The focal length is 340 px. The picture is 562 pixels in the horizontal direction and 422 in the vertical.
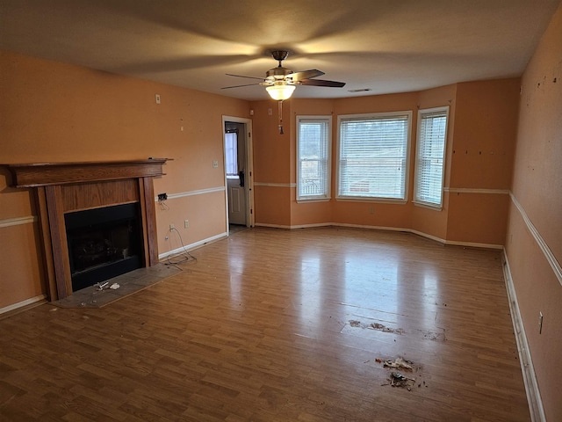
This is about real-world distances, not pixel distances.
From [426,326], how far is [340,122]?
181 inches

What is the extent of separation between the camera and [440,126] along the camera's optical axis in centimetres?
560

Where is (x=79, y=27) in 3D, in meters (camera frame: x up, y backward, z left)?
(1.44, -2.69, 1.58)

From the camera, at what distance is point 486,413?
202 centimetres

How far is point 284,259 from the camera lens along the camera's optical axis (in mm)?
4965

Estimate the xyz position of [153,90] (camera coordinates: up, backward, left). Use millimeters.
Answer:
(1659, -4742, 1769)

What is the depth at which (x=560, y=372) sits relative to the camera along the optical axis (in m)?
1.65

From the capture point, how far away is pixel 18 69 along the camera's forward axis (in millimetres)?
3293

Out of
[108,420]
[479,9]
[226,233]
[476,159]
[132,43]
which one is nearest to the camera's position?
[108,420]

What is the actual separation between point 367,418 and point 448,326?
1.43m

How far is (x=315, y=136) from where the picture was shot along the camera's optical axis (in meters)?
6.82

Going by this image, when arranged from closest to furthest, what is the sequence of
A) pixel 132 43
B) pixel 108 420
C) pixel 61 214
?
pixel 108 420, pixel 132 43, pixel 61 214

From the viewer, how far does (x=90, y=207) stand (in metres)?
3.98

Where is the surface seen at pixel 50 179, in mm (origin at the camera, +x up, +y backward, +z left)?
(315, -3463, 2330)

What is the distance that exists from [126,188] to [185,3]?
8.96 ft

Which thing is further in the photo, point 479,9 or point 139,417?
point 479,9

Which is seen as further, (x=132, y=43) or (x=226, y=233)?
(x=226, y=233)

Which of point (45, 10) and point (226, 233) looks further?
point (226, 233)

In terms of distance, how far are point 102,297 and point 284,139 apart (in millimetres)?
4231

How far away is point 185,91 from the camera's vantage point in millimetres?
5266

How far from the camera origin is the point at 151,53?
3.39m

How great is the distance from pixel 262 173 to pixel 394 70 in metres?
3.35

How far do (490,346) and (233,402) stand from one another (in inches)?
80.0
